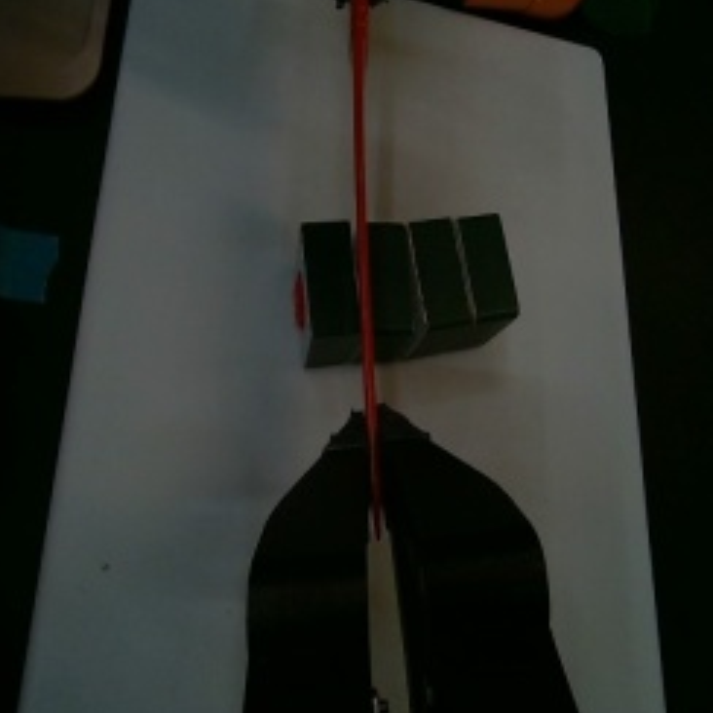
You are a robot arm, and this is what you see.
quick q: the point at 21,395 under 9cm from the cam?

No.

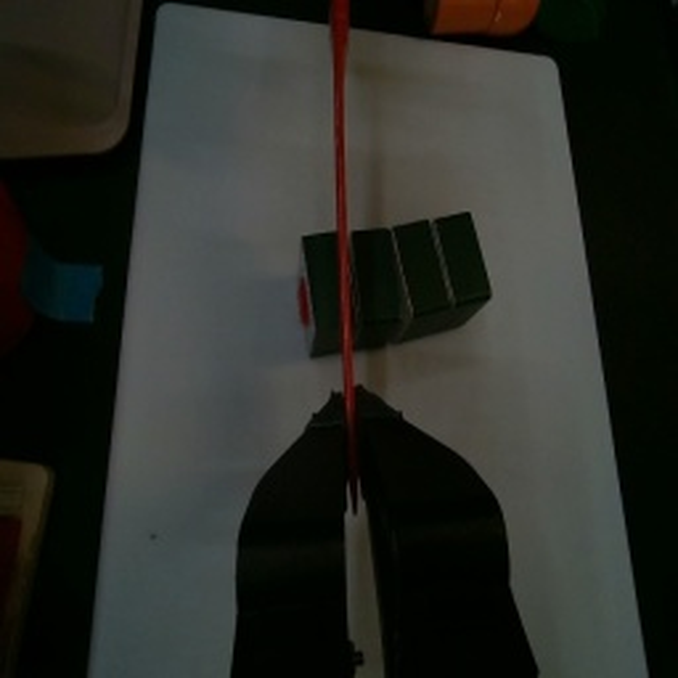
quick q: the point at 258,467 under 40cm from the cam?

Yes.

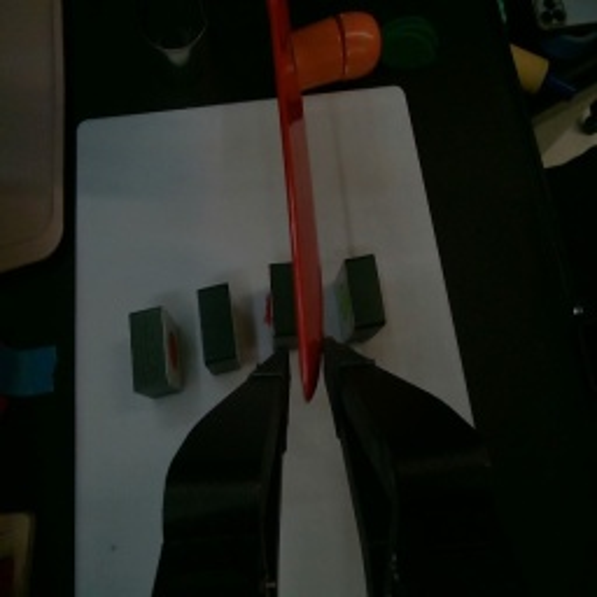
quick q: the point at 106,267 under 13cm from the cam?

No.

